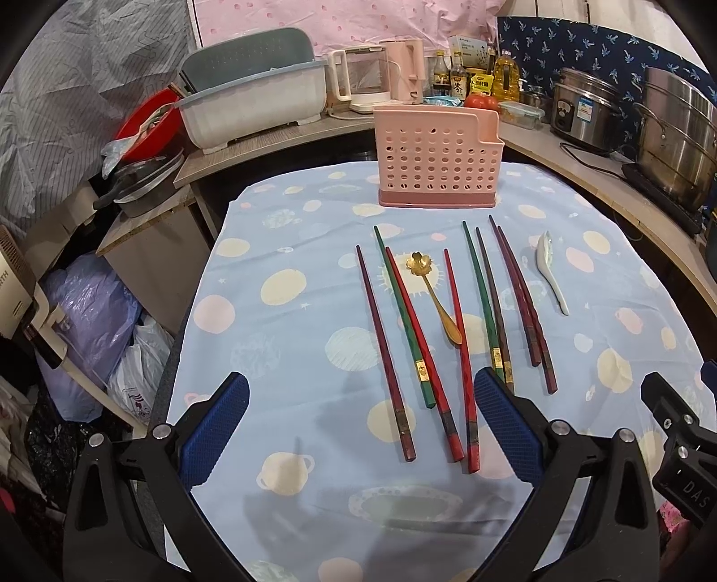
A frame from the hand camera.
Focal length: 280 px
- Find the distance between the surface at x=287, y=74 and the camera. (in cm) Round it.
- Around 50 centimetres.
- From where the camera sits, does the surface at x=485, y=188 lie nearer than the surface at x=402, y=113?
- No
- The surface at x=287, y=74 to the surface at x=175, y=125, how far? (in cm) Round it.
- I get 37 centimetres.
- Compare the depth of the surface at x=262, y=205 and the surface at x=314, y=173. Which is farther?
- Probably the surface at x=314, y=173.
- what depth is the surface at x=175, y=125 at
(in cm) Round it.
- 56 centimetres from the camera.
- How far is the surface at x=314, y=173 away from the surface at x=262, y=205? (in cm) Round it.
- Looks like 14 centimetres.
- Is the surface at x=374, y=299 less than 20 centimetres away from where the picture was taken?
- No
